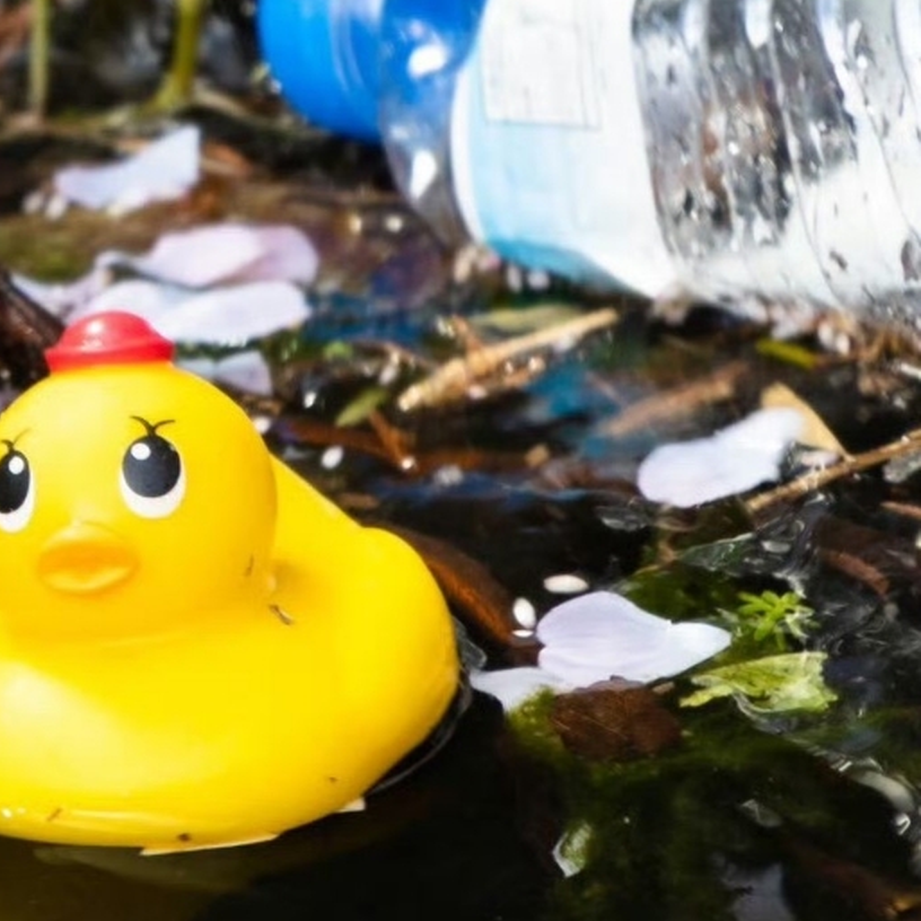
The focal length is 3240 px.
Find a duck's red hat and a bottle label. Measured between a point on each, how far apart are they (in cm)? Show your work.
Duck's red hat: pixel (108, 343), depth ≈ 28.3 cm
Bottle label: pixel (582, 17), depth ≈ 37.6 cm
Difference in the image plane ≈ 6.5 cm
Depth difference = 37.6 − 28.3 = 9.3 cm
Distance = √(difference in the image plane² + depth difference²) = √(6.5² + 9.3²) = 11.3 cm
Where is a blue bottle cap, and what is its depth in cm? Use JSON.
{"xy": [336, 2], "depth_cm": 40.9}
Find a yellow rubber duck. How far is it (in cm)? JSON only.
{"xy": [155, 625], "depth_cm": 28.2}
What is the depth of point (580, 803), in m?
0.282
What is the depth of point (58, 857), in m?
0.282
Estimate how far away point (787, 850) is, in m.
0.274
